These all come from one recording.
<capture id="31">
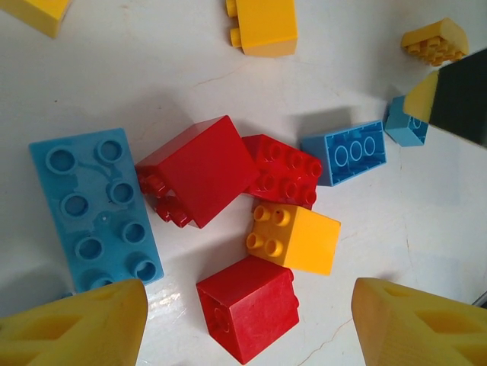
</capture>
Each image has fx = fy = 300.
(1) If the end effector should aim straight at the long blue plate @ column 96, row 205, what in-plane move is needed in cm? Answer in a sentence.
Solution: The move is 5.5 cm to the left and 1.8 cm up.
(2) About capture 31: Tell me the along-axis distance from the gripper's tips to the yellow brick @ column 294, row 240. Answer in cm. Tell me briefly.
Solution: 5.5 cm along the approach axis.
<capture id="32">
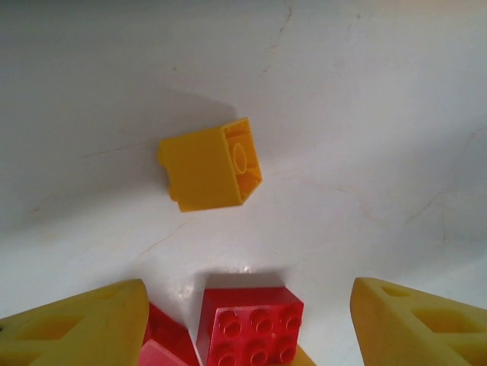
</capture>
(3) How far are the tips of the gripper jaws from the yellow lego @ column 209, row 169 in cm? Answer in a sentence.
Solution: That's about 4.8 cm.
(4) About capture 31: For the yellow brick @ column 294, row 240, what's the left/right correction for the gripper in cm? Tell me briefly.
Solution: About 2.3 cm to the right.
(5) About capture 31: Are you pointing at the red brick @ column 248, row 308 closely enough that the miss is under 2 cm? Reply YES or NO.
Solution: NO.
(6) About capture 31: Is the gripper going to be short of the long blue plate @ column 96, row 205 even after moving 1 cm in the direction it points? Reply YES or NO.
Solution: YES.
